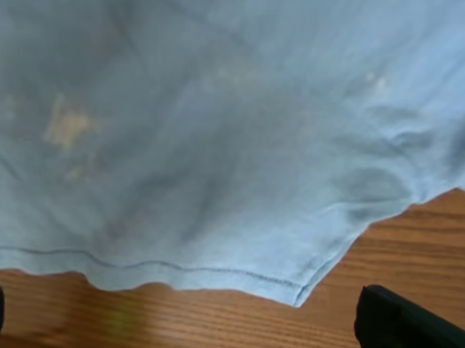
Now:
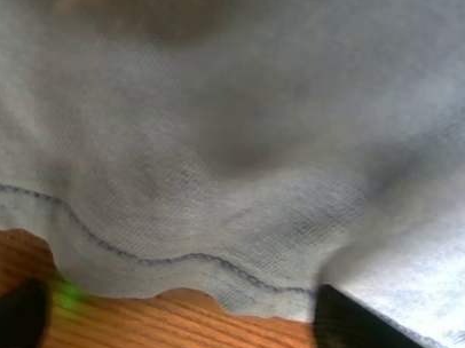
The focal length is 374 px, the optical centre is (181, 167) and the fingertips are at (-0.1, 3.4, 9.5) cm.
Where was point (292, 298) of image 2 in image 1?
[203, 274]
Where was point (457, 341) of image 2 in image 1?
[299, 279]
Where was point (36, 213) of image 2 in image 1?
[75, 260]
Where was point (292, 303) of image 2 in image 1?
[205, 277]
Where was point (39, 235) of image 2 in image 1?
[79, 271]
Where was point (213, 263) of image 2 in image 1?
[157, 265]
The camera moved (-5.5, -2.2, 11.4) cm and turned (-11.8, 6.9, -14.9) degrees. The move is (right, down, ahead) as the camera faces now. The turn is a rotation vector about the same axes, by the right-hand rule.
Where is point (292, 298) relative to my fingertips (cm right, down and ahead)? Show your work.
Same point in image 1: (203, 274)
Lens distortion: small
With the camera's turn undone = (203, 274) rotated by (11.8, -6.9, 14.9) degrees = (141, 191)
Shift in x = 141 − 292 = -151 px
Pixels from centre = 141 − 181 = -40 px
Depth = (focal length × move right − pixels from centre × move ahead) ÷ shift = (374 × (-5.5) − (-40) × 11.4) ÷ (-151) = (-2057 − (-456)) ÷ (-151) = -1601 ÷ (-151) = 10.6 cm
Right of the camera = (x − centre x) × depth ÷ focal length = (292 − 181) × 10.6 ÷ 374 = 3.1 cm
Down from the camera = (y − centre y) × depth ÷ focal length = (298 − 167) × 10.6 ÷ 374 = 3.7 cm
Offset = (right, down, depth) − fingertips = (3.1, 3.7, 10.6) − (-0.1, 3.4, 9.5) = (3.2, 0.3, 1.1) cm
Between the fingers? maybe
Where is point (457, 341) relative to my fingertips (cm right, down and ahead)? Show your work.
Same point in image 1: (299, 279)
Lens distortion: small
With the camera's turn undone = (299, 279) rotated by (11.8, -6.9, 14.9) degrees = (227, 217)
Shift in x = 227 − 457 = -230 px
Pixels from centre = 227 − 181 = 46 px
Depth = (focal length × move right − pixels from centre × move ahead) ÷ shift = (374 × (-5.5) − 46 × 11.4) ÷ (-230) = (-2057 − 524.4) ÷ (-230) = -2581.4 ÷ (-230) = 11.2 cm
Right of the camera ≈ 8.4 cm
Down from the camera ≈ 5.3 cm
Offset = (right, down, depth) − fingertips = (8.4, 5.3, 11.2) − (-0.1, 3.4, 9.5) = (8.5, 1.9, 1.7) cm
Between the fingers? no
